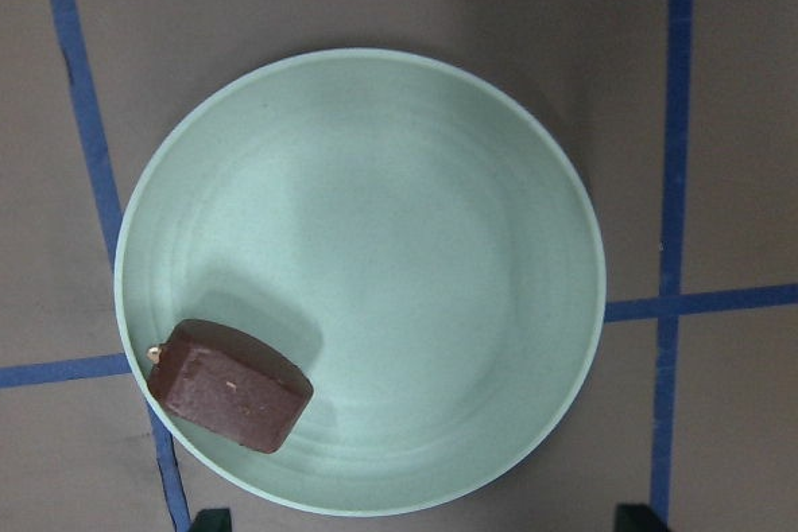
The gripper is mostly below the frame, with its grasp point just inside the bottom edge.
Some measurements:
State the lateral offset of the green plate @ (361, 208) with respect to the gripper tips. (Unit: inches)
Left by 0.6 inches

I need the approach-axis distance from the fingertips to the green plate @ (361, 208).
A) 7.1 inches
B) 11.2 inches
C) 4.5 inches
C

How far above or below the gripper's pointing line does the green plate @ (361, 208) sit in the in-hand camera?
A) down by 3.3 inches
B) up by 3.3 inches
B

